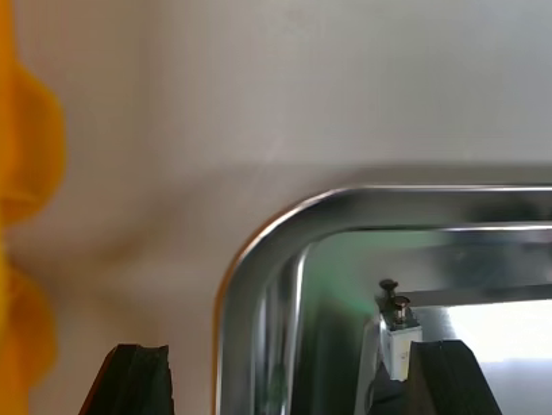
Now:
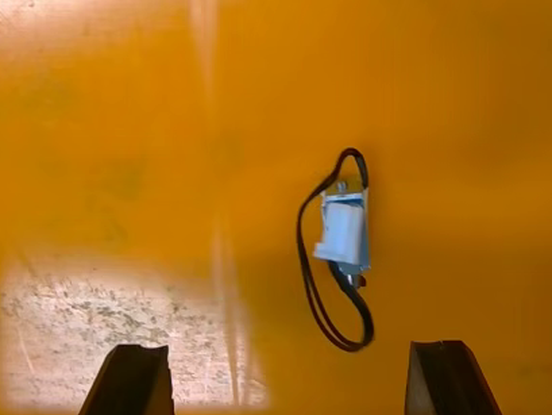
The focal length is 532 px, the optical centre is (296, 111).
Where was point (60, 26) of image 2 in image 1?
out of view
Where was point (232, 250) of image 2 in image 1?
out of view
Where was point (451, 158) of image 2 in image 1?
out of view
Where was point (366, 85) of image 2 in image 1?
out of view
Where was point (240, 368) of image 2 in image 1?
out of view
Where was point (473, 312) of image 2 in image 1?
out of view
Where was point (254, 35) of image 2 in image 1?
out of view
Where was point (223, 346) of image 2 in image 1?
out of view
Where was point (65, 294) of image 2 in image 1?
out of view
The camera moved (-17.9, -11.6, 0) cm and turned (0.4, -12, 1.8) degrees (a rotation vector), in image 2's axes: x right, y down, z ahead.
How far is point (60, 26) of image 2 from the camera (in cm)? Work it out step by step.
In image 1: out of view, so can't triangulate
Depth ≈ 12.7 cm
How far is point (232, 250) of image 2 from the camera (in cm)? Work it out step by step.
In image 1: out of view, so can't triangulate
Depth ≈ 14.1 cm
